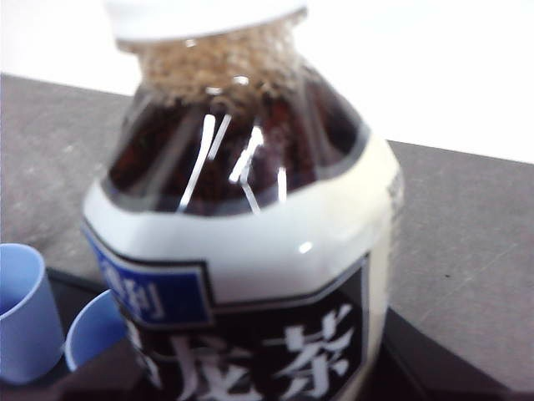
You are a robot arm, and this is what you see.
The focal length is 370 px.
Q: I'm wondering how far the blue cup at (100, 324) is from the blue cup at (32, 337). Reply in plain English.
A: About 6.3 cm.
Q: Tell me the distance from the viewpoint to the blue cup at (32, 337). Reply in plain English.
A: About 29.6 cm from the camera.
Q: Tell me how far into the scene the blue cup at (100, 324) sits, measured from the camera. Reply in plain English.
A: That's 28.4 cm.
